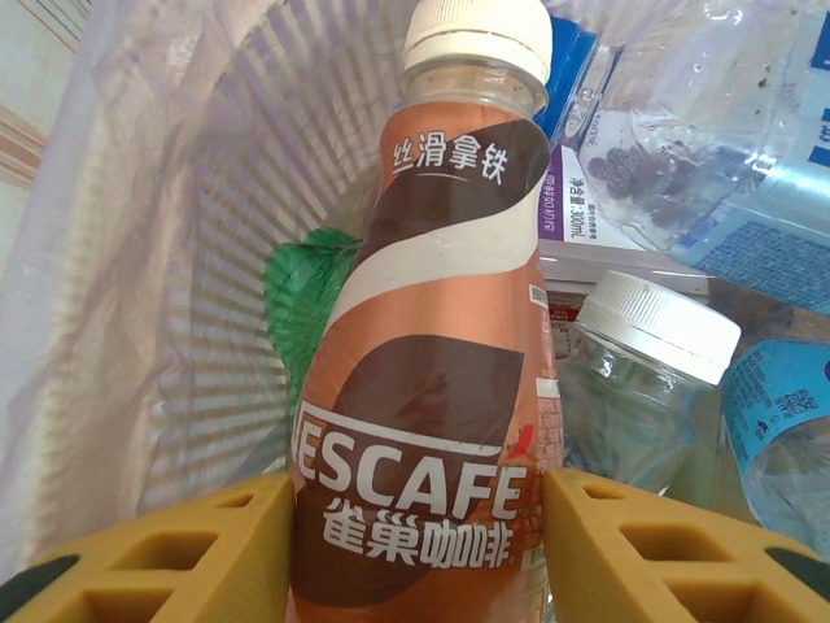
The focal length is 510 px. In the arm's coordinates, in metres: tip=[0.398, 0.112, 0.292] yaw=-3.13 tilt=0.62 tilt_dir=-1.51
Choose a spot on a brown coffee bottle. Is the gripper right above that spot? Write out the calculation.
Brown coffee bottle: at (435, 325)
Spot straight below the gripper: (414, 492)
Gap right in the image ≈ 0.003 m
Gap up in the image ≈ 0.029 m
Image right, in the arm's axes = (cos(yaw), sin(yaw)) = (cos(-3.13), sin(-3.13)) = (-1.000, -0.012)
Image up, in the arm's axes = (-sin(yaw), cos(yaw)) = (0.012, -1.000)
Move = gap right · image right + gap up · image up = 0.003 · (-1.000, -0.012) + 0.029 · (0.012, -1.000) = (-0.003, -0.029) m
Target = tip + move = (0.398, 0.112) + (-0.003, -0.029) = (0.395, 0.083) m
Distance to move = √((-0.003)² + (-0.029)²) = 0.029 m
Lined up (within 0.02 m)? 0.029 ≥ 0.02, so no
